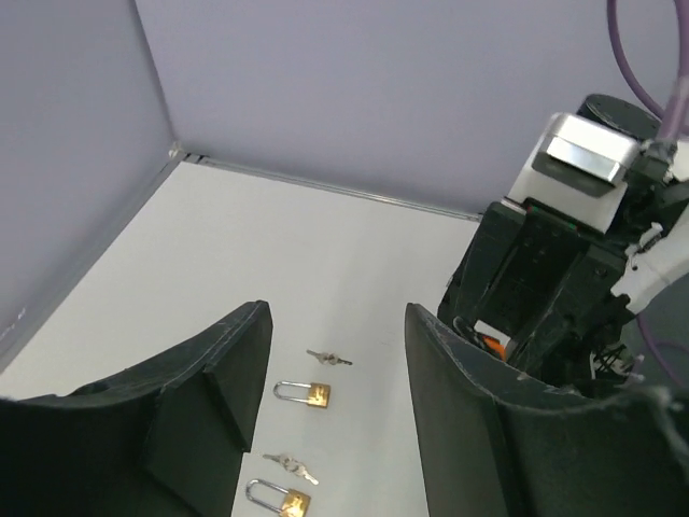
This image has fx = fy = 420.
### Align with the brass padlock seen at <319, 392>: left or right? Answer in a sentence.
That's left.

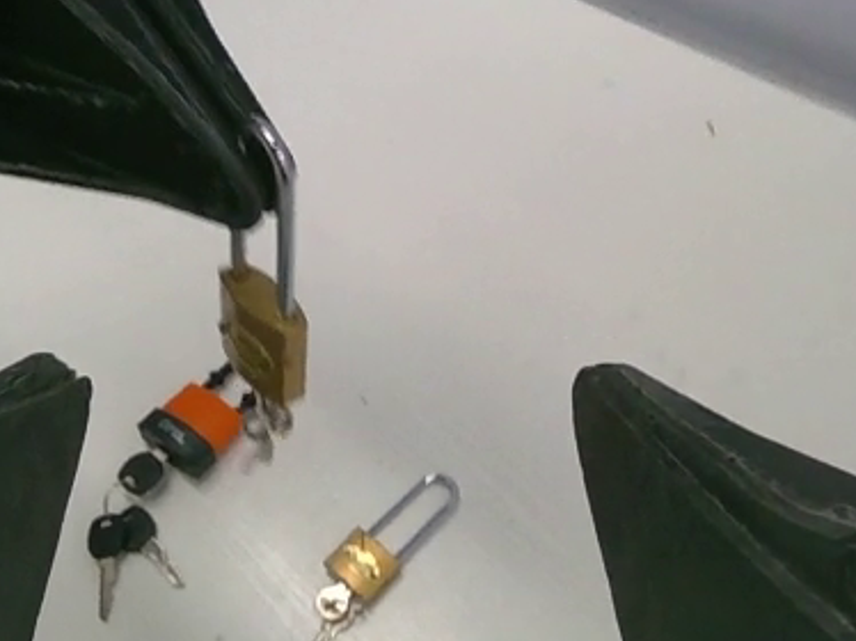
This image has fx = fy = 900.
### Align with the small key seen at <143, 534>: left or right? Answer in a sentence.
That's left.

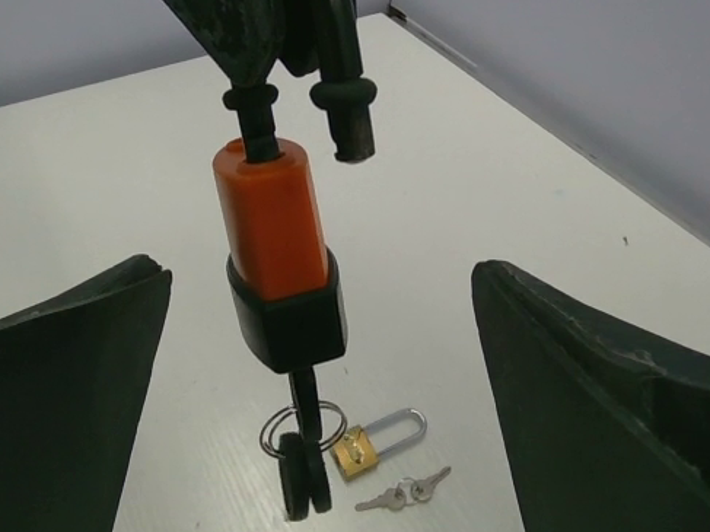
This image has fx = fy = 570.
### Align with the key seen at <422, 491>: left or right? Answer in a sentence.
That's right.

